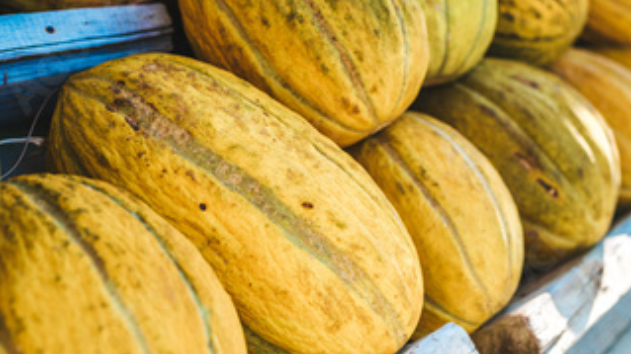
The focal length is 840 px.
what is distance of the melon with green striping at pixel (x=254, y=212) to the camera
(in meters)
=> It's 0.621 m away.
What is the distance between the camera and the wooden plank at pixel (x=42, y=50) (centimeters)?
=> 67.1 cm or so.
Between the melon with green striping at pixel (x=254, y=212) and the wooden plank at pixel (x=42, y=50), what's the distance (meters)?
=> Around 0.222 m.
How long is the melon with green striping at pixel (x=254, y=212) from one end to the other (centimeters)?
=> Somewhere around 31.4 cm.
